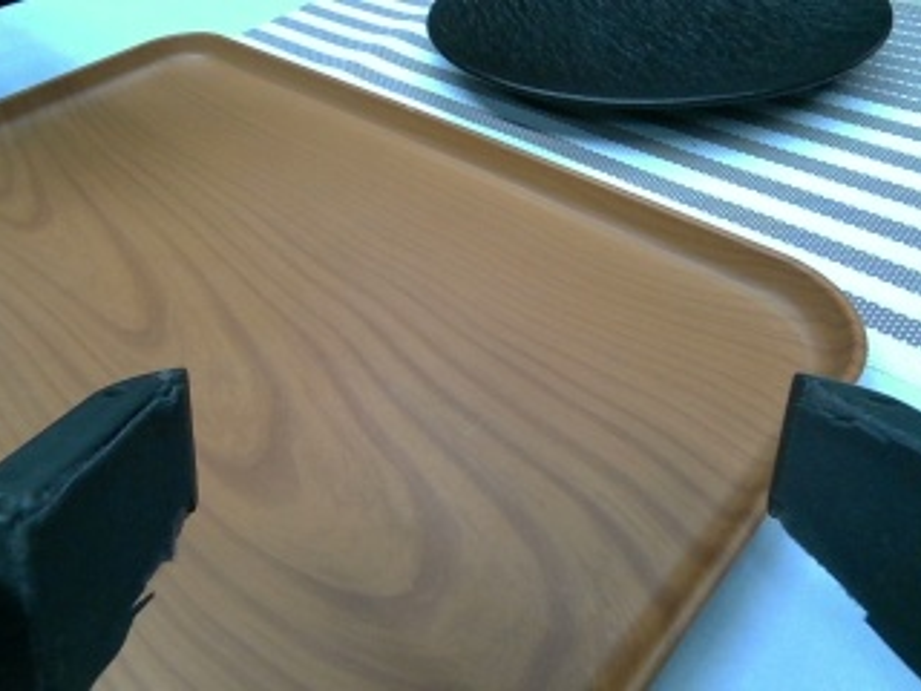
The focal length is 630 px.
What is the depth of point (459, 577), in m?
0.139
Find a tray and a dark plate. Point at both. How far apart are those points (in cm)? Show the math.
Tray: pixel (490, 352), depth ≈ 18.3 cm
Dark plate: pixel (605, 53), depth ≈ 30.2 cm
Difference across the image ≈ 16.0 cm
Depth difference = 30.2 - 18.3 = 11.9 cm
Distance = √(difference across the image² + depth difference²) = √(16.0² + 11.9²) = 19.9 cm
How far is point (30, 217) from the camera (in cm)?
25.9
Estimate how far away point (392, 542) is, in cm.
14.6
